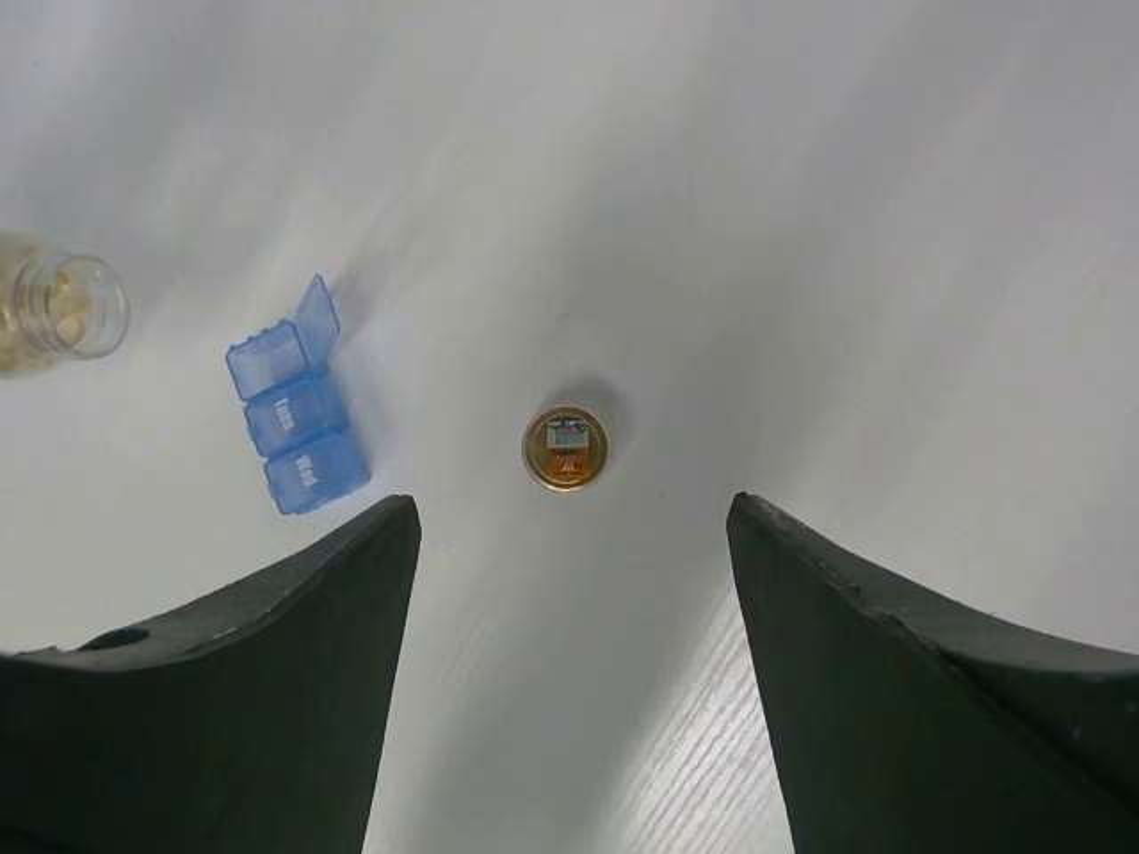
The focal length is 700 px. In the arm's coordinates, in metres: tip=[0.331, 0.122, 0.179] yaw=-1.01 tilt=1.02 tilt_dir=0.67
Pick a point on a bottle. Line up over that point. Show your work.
Bottle: pixel (64, 310)
Going straight down, the gripper lands at: (639, 513)
Offset right in the image ≈ -0.207 m
Offset up in the image ≈ 0.076 m
Image right, in the arm's axes = (cos(yaw), sin(yaw)) = (cos(-1.01), sin(-1.01)) = (0.532, -0.847)
Image up, in the arm's axes = (-sin(yaw), cos(yaw)) = (0.847, 0.532)
Move = offset right × image right + offset up × image up = -0.207 × (0.532, -0.847) + 0.076 × (0.847, 0.532) = (-0.046, 0.216) m
Goal = tip + move = (0.331, 0.122) + (-0.046, 0.216) = (0.285, 0.338) m
Length of the move = √((-0.046)² + 0.216²) = 0.221 m
Lined up before moving (within 0.02 m)? 0.221 ≥ 0.02, so no
